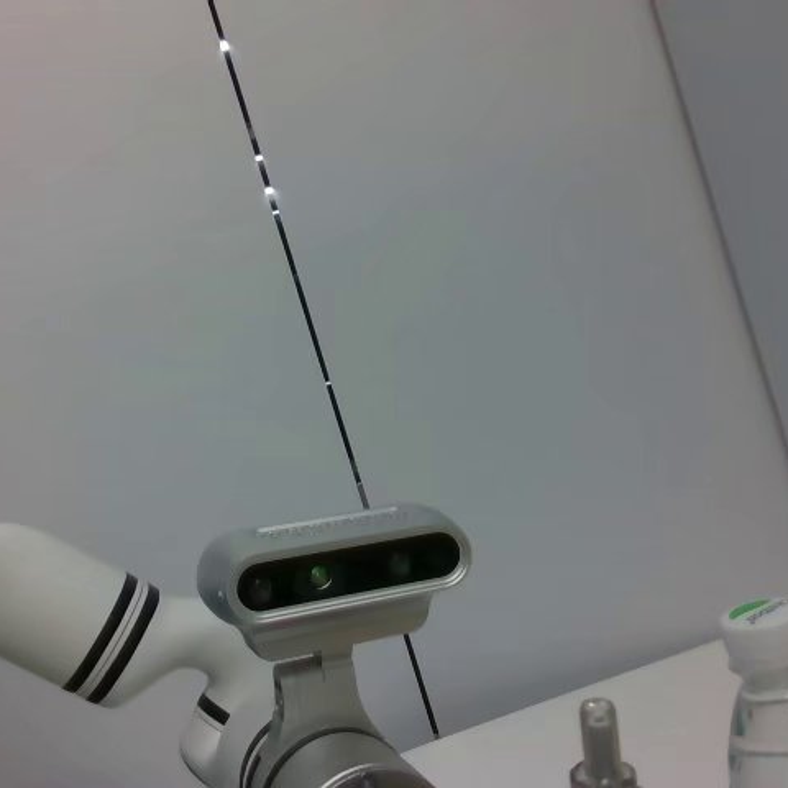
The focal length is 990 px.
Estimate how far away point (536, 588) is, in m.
0.844
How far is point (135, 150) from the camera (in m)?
0.801
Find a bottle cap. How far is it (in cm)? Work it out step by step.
Pixel: (767, 632)
Endpoints: (760, 599), (778, 669)
Size in the image = sqrt((778 - 760)**2 + (669 - 599)**2) = 72 px
True size ~ 2.7 cm
Depth = focal length * true size / size in the image = 990 * 2.7 / 72 = 37.1 cm
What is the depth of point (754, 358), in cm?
83.9
